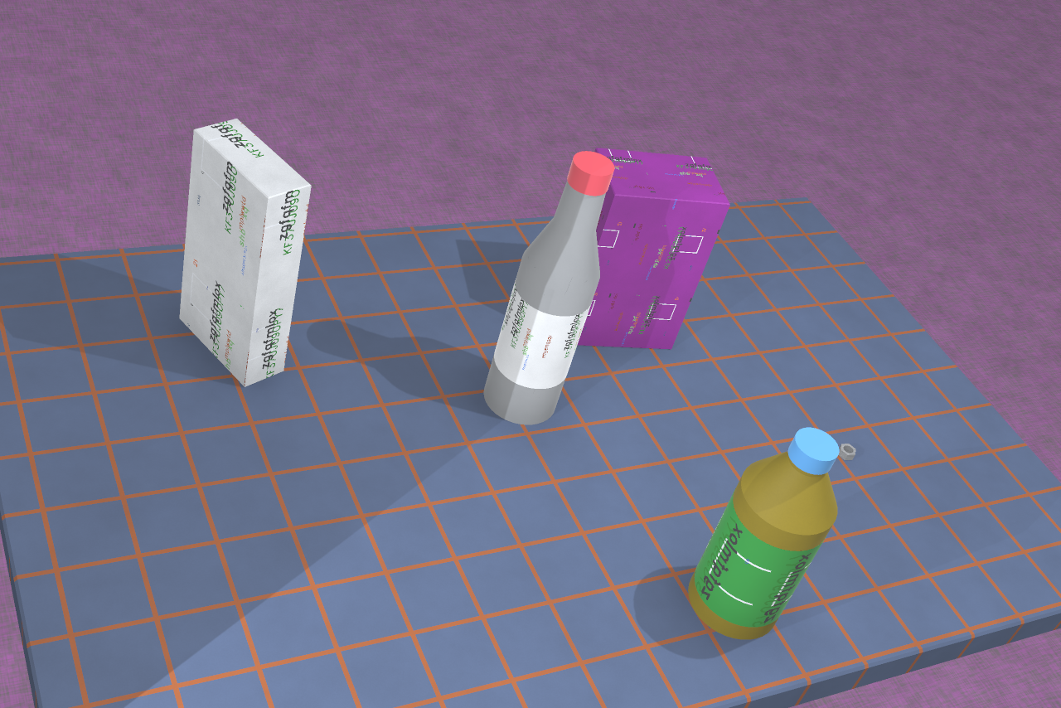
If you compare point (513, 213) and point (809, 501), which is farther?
point (513, 213)

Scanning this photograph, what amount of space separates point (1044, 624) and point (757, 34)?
7.625 feet

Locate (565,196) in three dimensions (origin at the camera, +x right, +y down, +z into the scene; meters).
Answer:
(0.025, -0.111, 0.925)

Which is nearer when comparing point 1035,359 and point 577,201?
point 577,201

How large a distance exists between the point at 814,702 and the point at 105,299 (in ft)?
3.525

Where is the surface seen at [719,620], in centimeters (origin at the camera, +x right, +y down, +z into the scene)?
(13.3, 18.8, 92.2)

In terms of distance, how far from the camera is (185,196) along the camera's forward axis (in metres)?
2.159

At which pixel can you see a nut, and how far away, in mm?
(846,452), 1096 mm

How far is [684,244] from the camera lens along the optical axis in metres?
1.073

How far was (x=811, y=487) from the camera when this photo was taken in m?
0.850

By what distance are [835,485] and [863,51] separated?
2358mm

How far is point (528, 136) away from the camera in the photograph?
8.358 feet

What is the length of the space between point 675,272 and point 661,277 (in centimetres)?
1.3

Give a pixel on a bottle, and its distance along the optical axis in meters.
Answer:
(550,300), 0.957 meters

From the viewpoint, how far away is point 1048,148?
3039 mm

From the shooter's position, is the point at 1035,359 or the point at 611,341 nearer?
the point at 611,341

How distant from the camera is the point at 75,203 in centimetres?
207.9

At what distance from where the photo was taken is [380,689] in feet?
2.721

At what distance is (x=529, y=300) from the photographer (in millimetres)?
966
